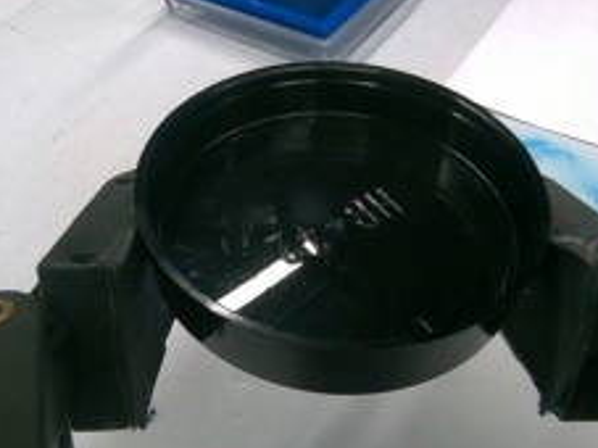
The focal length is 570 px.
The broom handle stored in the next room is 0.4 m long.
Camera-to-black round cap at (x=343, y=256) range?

In this image, the depth of the black round cap at (x=343, y=256) is roughly 9.0 centimetres.

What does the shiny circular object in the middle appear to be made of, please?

Glossy black plastic

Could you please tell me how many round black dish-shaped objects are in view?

There is one round black dish-shaped object.

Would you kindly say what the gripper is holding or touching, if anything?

The gripper is holding a round, black, shallow cap-like object between its two fingers.

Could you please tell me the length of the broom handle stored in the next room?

0.4 m

